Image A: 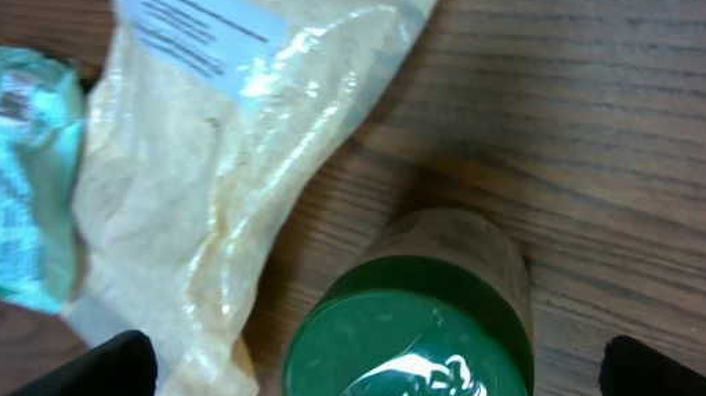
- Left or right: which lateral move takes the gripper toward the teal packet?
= left
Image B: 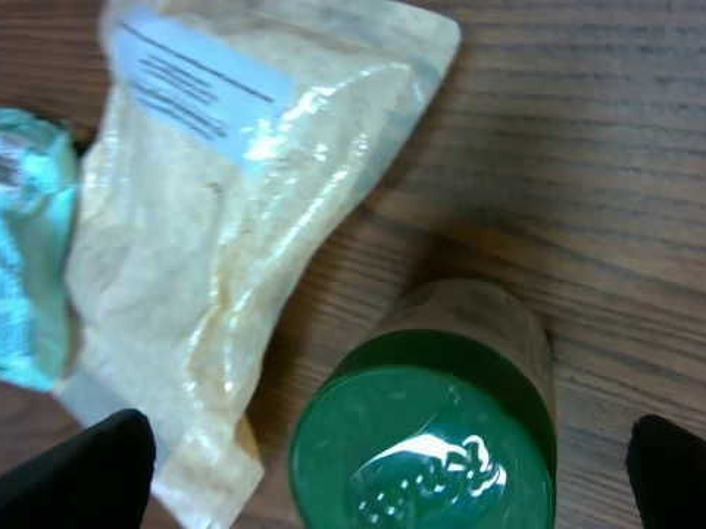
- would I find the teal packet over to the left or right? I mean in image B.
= left
